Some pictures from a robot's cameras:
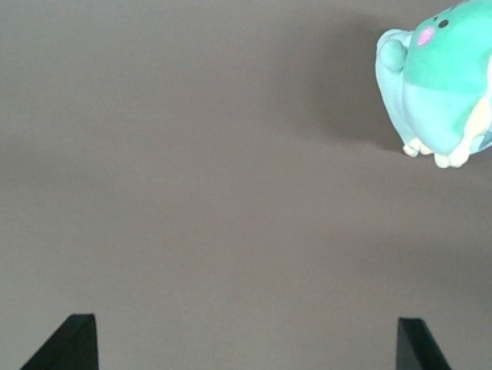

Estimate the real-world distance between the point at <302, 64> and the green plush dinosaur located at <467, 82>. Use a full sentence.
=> As the crow flies, the point at <302, 64> to the green plush dinosaur located at <467, 82> is 21 cm.
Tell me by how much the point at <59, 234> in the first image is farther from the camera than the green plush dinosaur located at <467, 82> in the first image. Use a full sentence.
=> The range offset of the point at <59, 234> in the first image beyond the green plush dinosaur located at <467, 82> in the first image is 28 cm.
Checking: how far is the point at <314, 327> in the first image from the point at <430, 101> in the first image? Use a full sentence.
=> A string stretched from the point at <314, 327> in the first image to the point at <430, 101> in the first image would measure 35 cm.
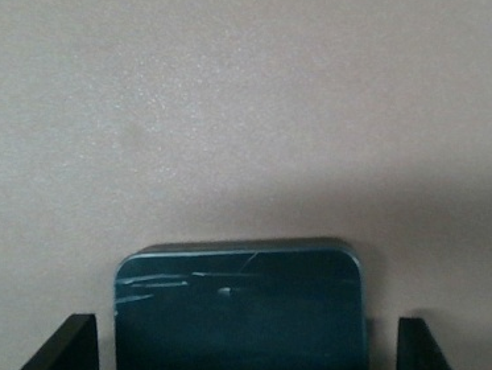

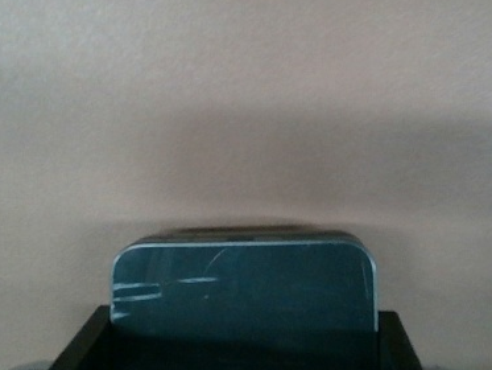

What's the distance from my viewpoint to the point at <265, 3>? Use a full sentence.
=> The point at <265, 3> is at a depth of 15 cm.
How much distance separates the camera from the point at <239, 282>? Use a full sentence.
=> From where the picture was taken, the point at <239, 282> is about 14 cm away.
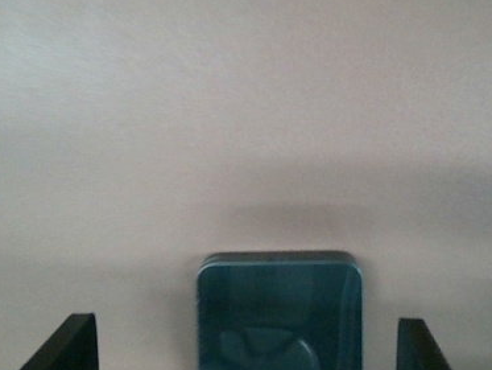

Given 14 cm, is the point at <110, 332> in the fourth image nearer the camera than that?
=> No.
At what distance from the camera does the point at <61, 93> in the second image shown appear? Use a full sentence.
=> The point at <61, 93> in the second image shown is at a depth of 17 cm.
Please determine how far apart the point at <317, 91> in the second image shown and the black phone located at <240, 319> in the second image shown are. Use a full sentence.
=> The actual distance between the point at <317, 91> in the second image shown and the black phone located at <240, 319> in the second image shown is close to 7 cm.
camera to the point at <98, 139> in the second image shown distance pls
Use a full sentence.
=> The camera sees the point at <98, 139> in the second image shown at a depth of 17 cm.
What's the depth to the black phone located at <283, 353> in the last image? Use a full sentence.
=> From where the picture was taken, the black phone located at <283, 353> in the last image is about 22 cm away.
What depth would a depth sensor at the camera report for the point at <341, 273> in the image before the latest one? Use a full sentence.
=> The point at <341, 273> in the image before the latest one lies at roughly 14 cm from the camera.
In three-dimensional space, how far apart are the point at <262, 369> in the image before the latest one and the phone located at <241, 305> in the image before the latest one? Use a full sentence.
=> The phone located at <241, 305> in the image before the latest one lies at a distance from the point at <262, 369> in the image before the latest one of about 2 cm.
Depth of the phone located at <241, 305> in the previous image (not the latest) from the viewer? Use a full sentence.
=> The depth of the phone located at <241, 305> in the previous image (not the latest) is 14 cm.
